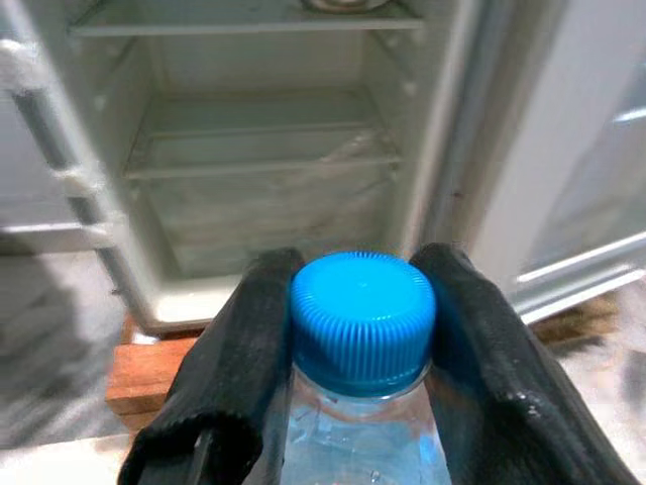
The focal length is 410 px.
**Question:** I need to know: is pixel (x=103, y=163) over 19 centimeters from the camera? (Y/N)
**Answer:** Y

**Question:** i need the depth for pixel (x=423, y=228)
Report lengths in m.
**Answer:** about 0.55 meters

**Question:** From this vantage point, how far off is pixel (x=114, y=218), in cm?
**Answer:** about 49 centimeters

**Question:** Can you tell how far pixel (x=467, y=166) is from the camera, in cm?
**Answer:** about 44 centimeters

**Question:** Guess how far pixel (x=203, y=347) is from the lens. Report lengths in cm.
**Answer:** about 6 centimeters

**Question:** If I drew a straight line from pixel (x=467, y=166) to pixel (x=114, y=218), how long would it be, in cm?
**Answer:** about 41 centimeters

